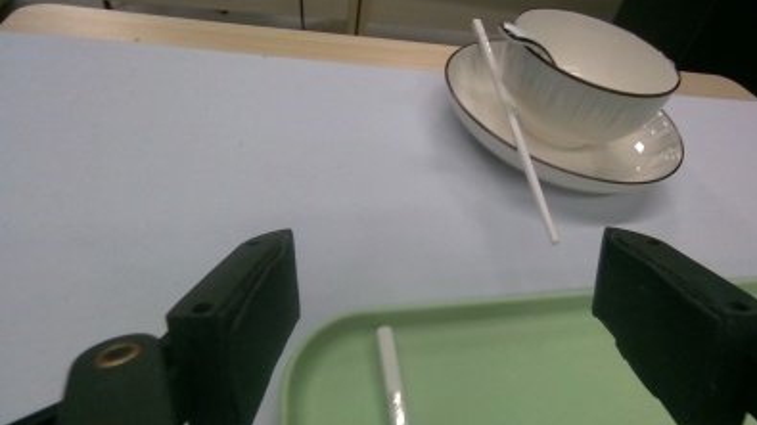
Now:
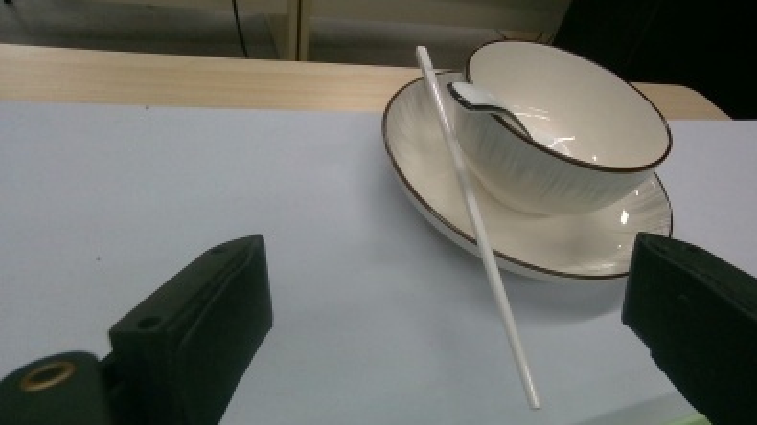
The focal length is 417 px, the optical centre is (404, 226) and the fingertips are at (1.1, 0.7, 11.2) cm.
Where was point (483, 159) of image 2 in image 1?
[524, 93]
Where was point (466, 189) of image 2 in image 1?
[509, 113]
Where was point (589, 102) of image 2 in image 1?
[614, 56]
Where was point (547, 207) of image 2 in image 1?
[574, 131]
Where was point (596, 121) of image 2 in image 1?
[619, 68]
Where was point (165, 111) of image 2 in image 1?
[278, 60]
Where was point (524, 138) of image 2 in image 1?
[554, 67]
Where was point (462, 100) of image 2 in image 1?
[509, 32]
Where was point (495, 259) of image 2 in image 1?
[531, 160]
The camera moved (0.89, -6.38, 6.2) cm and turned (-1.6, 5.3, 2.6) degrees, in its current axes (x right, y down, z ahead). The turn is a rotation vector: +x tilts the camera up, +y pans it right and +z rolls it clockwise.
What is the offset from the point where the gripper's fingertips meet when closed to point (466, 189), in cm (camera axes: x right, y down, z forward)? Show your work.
Match in image 1: (509, 113)
Lens distortion: small
With the camera's turn undone = (509, 113) rotated by (1.6, -5.3, -2.6) degrees = (464, 99)
Shift in y = 99 - 189 = -90 px
Pixels from centre = 99 - 226 = -127 px
Depth = (focal length * move down - pixels from centre * move ahead) / shift = (417 * (-6.38) - (-127) * 6.2) / (-90) = (-2660.46 - (-787.4)) / (-90) = -1873.06 / (-90) = 20.8 cm
Right of the camera = (x - centre x) * depth / focal length = (466 - 404) * 20.8 / 417 = 3.1 cm
Down from the camera = (y - centre y) * depth / focal length = (189 - 226) * 20.8 / 417 = -1.8 cm
From the fingertips = (right, down, depth) - fingertips = (3.1, -1.8, 20.8) - (1.1, 0.7, 11.2) = (2.0, -2.5, 9.6) cm
If I closed now, would that point be between the fingertips? no
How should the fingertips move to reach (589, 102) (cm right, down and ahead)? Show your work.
Match in image 1: (614, 56)
Lens distortion: small
With the camera's turn undone = (614, 56) rotated by (1.6, -5.3, -2.6) degrees = (562, 41)
Shift in y = 41 - 102 = -61 px
Pixels from centre = 41 - 226 = -185 px
Depth = (focal length * move down - pixels from centre * move ahead) / shift = (417 * (-6.38) - (-185) * 6.2) / (-61) = (-2660.46 - (-1147)) / (-61) = -1513.46 / (-61) = 24.8 cm
Right of the camera ~ 11.1 cm
Down from the camera ~ -7.5 cm
From the fingertips = (right, down, depth) - fingertips = (11.1, -7.5, 24.8) - (1.1, 0.7, 11.2) = (10.0, -8.2, 13.6) cm
If I closed now, would that point be between the fingertips? no
